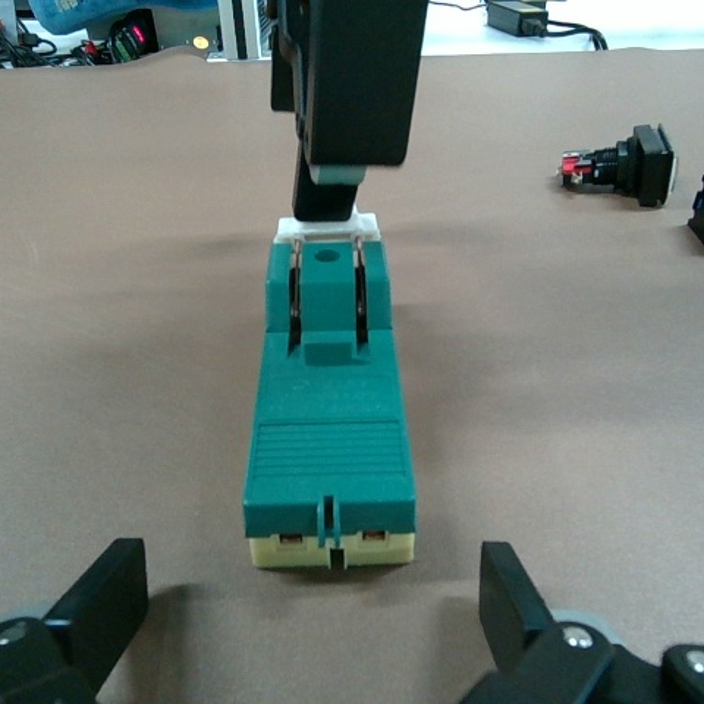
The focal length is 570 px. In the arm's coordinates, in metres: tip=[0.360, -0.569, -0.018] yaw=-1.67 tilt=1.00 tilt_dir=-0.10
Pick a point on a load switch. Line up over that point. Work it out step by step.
Load switch: pixel (327, 426)
Going straight down, the gripper lands at: (313, 573)
Offset right in the picture: about 0.005 m
Offset up in the picture: about 0.019 m
Picture right, in the arm's axes = (cos(yaw), sin(yaw)) = (cos(-1.67), sin(-1.67)) = (-0.099, -0.995)
Picture up, in the arm's axes = (-sin(yaw), cos(yaw)) = (0.995, -0.099)
Move = offset right * picture right + offset up * picture up = 0.005 * (-0.099, -0.995) + 0.019 * (0.995, -0.099) = (0.018, -0.007) m
New position = tip + move = (0.360, -0.569) + (0.018, -0.007) = (0.378, -0.576) m
Length of the move = sqrt(0.018^2 + (-0.007)^2) = 0.019 m
Lined up already (within 0.02 m)? 0.019 < 0.02, so yes
